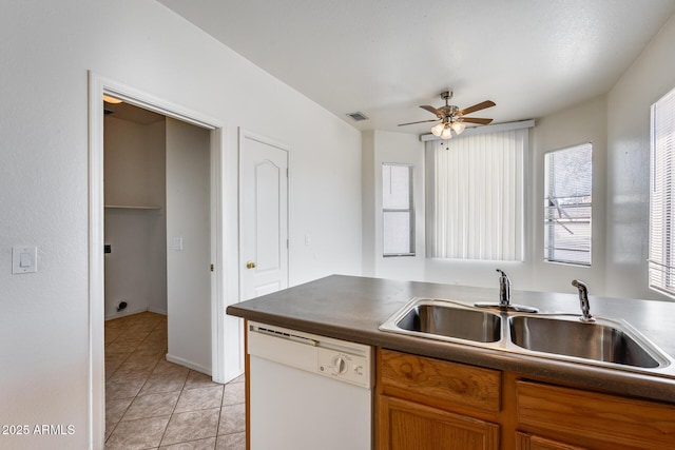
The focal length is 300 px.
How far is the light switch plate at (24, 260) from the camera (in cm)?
136.1
